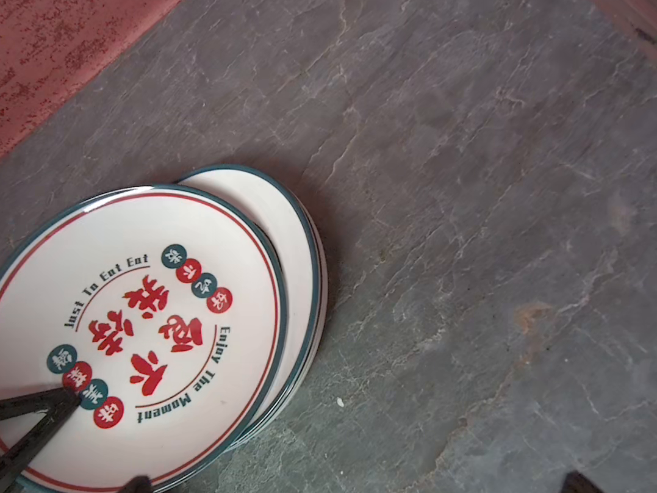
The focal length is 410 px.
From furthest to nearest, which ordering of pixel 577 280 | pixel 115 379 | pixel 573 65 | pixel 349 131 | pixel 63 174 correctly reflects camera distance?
1. pixel 63 174
2. pixel 349 131
3. pixel 115 379
4. pixel 573 65
5. pixel 577 280

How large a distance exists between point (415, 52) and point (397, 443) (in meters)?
0.268

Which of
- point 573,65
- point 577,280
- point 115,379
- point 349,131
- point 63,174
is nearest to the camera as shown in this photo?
point 577,280

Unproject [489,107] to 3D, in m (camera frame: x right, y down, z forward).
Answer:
(0.113, -0.090, 0.287)

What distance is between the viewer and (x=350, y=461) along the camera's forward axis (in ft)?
0.838

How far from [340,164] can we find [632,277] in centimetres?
20.5

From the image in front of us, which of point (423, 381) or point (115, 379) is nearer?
point (423, 381)

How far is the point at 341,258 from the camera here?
11.81 inches

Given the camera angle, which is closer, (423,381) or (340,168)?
(423,381)

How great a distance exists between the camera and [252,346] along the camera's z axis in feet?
0.882

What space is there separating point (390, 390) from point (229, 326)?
0.115m

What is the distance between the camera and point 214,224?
0.985 ft

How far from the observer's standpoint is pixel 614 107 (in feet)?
0.825

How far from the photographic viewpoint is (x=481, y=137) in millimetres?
283

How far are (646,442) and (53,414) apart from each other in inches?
13.33

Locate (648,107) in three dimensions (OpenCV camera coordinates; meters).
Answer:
(0.193, -0.078, 0.243)

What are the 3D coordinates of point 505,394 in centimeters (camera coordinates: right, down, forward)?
(10.3, 8.1, 23.0)

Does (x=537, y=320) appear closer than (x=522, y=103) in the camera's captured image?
Yes

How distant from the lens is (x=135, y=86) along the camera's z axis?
463 mm

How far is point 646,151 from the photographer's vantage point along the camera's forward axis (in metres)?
0.236

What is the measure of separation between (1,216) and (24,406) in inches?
13.12

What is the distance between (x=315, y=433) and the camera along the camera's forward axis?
270 mm

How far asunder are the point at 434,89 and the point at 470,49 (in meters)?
0.037
